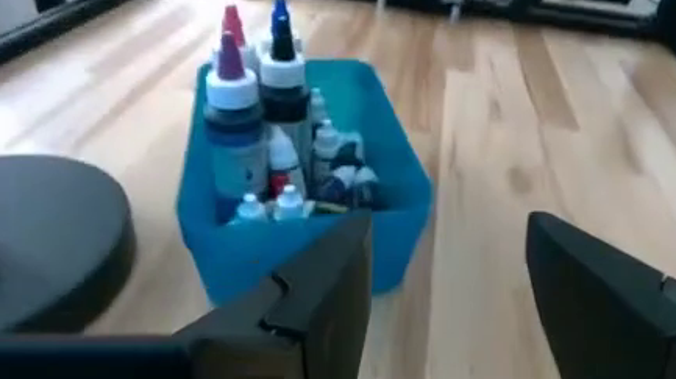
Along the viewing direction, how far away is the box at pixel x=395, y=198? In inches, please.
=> ~12.4 inches
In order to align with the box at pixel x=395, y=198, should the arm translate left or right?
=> left
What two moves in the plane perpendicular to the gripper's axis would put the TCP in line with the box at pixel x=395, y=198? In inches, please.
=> 0.8 inches to the left; 3.2 inches down
